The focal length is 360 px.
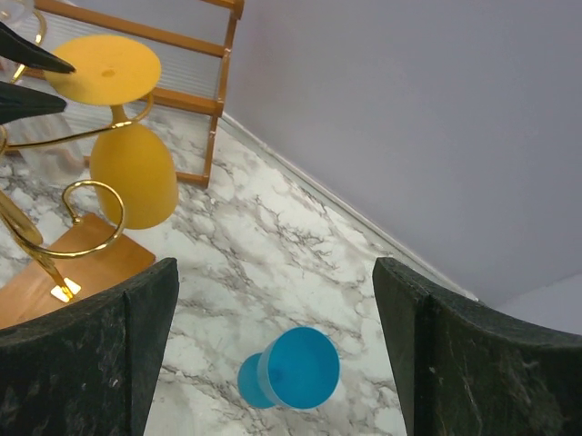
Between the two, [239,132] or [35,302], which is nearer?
[35,302]

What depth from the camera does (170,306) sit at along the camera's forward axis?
139mm

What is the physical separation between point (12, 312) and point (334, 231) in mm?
501

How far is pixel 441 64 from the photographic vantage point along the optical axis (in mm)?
470

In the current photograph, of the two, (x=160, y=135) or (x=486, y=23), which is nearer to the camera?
(x=486, y=23)

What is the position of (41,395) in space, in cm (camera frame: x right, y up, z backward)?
(-4.7, -3.3, -6.6)

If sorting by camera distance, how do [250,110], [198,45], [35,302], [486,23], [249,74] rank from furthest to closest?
[250,110] > [249,74] > [198,45] > [35,302] > [486,23]

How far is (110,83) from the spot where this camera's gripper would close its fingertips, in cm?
19.4

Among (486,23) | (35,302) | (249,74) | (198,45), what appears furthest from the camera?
(249,74)

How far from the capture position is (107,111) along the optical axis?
2.121 feet

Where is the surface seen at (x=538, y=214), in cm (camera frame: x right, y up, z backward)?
(37.4, 0.7, -53.8)

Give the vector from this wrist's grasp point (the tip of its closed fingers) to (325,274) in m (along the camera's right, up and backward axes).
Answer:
(0.064, -0.079, -0.481)

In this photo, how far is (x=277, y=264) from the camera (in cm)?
61.0

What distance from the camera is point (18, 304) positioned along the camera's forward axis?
1.458ft

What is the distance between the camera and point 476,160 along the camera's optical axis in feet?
1.747

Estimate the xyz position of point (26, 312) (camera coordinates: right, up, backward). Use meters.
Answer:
(-0.334, -0.116, -0.444)

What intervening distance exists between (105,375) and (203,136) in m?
0.644

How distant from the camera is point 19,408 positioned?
0.203ft

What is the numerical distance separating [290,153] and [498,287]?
0.479m

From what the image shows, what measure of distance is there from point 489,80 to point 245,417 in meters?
0.548

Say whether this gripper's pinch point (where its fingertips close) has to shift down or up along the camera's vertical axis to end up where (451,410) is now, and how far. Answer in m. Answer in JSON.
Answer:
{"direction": "down", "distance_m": 0.026}

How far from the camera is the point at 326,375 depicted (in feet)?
1.332

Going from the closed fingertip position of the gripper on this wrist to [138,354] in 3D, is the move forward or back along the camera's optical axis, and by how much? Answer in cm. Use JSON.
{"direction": "back", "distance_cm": 4.1}

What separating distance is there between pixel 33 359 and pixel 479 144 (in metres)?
0.566

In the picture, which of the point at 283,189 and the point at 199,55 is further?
the point at 283,189

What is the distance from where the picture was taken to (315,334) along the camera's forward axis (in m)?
0.407

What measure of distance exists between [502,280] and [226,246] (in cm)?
50.9
